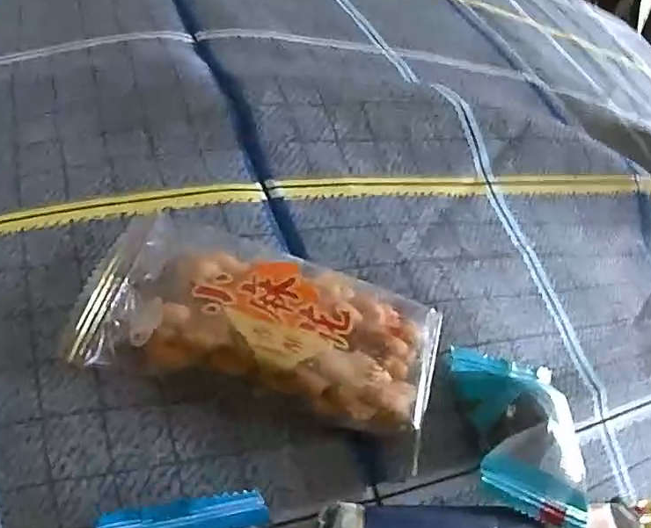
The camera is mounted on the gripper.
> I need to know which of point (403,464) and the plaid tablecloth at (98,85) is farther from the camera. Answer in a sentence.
Measured from the camera, the farther of point (403,464) and the plaid tablecloth at (98,85) is the plaid tablecloth at (98,85).
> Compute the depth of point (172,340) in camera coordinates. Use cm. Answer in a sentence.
The distance from the camera to point (172,340) is 13.0 cm.
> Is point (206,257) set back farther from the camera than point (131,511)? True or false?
True
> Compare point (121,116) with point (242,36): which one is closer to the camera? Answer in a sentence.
Between point (121,116) and point (242,36), the one closer to the camera is point (121,116).
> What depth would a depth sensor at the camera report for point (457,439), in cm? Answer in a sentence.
The picture puts point (457,439) at a depth of 15.3 cm.
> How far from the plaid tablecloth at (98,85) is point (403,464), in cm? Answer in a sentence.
The distance from point (403,464) to the plaid tablecloth at (98,85) is 18.3 cm.
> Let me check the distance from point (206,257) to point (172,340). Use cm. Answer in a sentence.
A straight line from point (206,257) to point (172,340) would be 2.7 cm long.
